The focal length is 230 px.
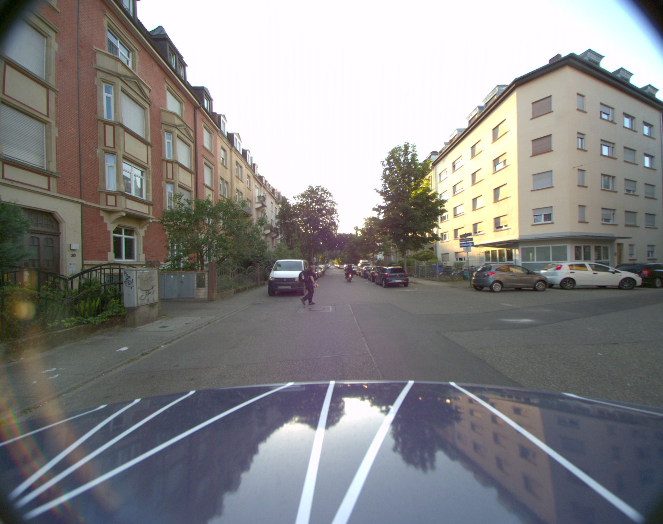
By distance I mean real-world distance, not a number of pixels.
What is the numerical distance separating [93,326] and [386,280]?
13.9 metres

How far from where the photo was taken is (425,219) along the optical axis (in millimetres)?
17455

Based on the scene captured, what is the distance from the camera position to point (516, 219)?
19662 mm

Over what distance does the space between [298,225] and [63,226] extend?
30182mm

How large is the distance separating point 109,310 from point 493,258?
2955 centimetres

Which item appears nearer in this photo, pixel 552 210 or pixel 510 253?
pixel 552 210

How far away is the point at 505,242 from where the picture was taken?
769 inches

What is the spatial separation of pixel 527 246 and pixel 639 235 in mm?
12205

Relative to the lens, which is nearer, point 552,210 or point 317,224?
point 552,210

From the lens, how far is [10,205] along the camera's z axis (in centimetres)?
819

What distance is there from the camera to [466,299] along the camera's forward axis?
10.7m

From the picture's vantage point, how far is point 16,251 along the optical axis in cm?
392

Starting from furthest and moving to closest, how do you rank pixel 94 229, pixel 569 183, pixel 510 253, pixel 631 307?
pixel 510 253
pixel 569 183
pixel 94 229
pixel 631 307

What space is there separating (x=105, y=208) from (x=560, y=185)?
96.1ft

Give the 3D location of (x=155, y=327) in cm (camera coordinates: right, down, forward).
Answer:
(-491, 175, 644)

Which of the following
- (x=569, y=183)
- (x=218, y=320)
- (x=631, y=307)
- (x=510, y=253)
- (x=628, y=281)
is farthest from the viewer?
(x=510, y=253)

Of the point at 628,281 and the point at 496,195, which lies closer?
the point at 628,281

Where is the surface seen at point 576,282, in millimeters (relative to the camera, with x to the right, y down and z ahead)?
(13070, 942, 12468)

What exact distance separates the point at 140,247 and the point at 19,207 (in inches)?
218

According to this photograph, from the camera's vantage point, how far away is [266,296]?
42.3 feet

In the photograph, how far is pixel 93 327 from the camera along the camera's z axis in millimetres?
5162

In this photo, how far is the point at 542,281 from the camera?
12023mm

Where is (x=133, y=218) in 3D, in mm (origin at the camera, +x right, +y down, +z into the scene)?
(-11091, -2570, 12986)
